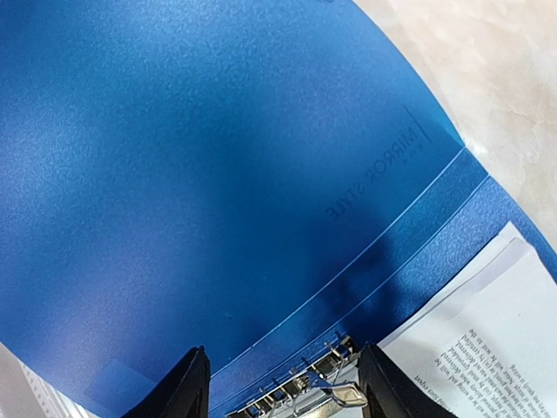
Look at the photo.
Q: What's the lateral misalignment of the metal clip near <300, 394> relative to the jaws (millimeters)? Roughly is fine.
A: Right by 10 millimetres.
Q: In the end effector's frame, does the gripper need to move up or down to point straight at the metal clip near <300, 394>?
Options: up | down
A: down
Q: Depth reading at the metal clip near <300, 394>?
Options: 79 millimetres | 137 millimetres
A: 137 millimetres
